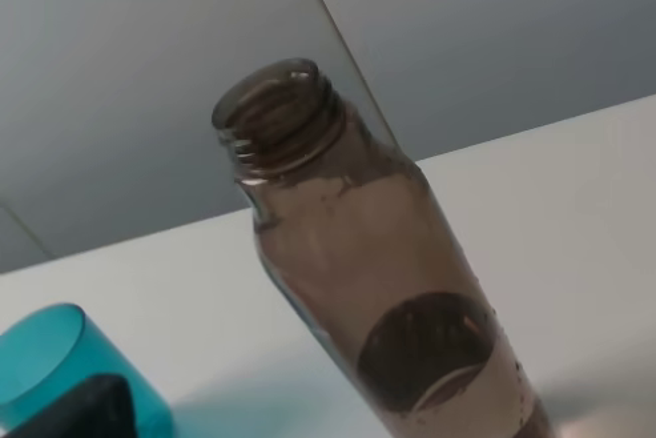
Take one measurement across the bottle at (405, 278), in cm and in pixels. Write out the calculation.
Physical span ≈ 6.0 cm
Edge pixels: (310, 328), (460, 251)
Span in the image = √((460 − 310)² + (328 − 251)²) = 169 px
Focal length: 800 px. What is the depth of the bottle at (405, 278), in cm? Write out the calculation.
Distance = focal length × physical span / span in the image = 800 × 6.0 / 169 = 28.4 cm
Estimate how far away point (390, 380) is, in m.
0.295
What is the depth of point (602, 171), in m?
0.491
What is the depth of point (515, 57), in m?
0.684
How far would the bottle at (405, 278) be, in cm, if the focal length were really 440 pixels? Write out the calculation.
Distance = focal length × physical span / span in the image = 440 × 6.0 / 169 = 15.6 cm
